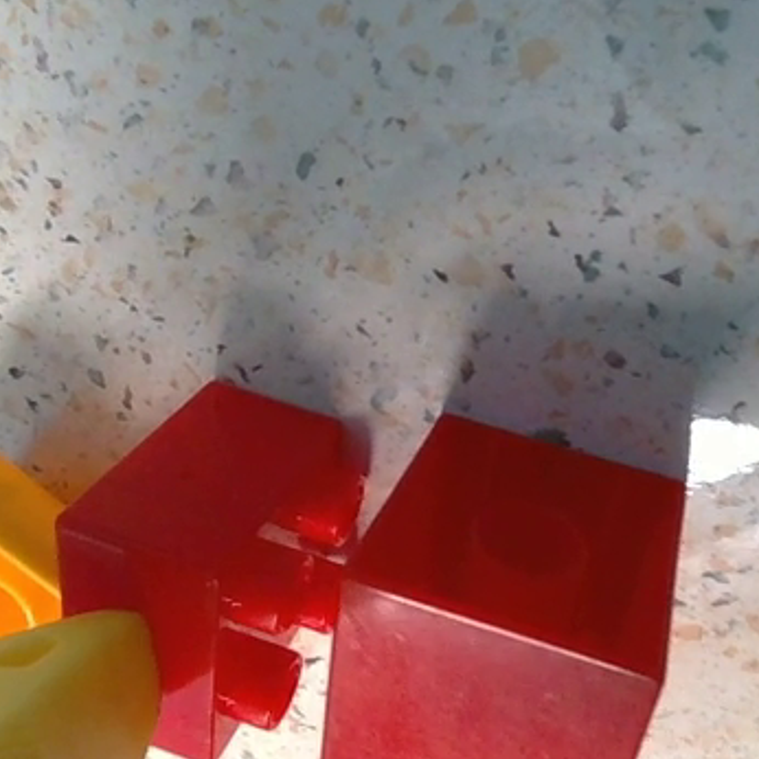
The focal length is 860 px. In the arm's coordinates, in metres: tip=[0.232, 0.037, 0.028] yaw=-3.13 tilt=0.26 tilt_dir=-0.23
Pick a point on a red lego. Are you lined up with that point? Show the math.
Red lego: pixel (499, 663)
Going straight down, the gripper lands at: (507, 652)
Gap right in the picture ≈ 0.002 m
Gap up in the picture ≈ 0.009 m
Picture right, in the arm's axes = (cos(yaw), sin(yaw)) = (cos(-3.13), sin(-3.13)) = (-1.000, -0.012)
Picture up, in the arm's axes = (-sin(yaw), cos(yaw)) = (0.012, -1.000)
Move = gap right * picture right + gap up * picture up = 0.002 * (-1.000, -0.012) + 0.009 * (0.012, -1.000) = (-0.002, -0.009) m
New position = tip + move = (0.232, 0.037) + (-0.002, -0.009) = (0.230, 0.028) m
Length of the move = sqrt((-0.002)^2 + (-0.009)^2) = 0.009 m
Lined up (within 0.02 m)? 0.009 < 0.02, so yes
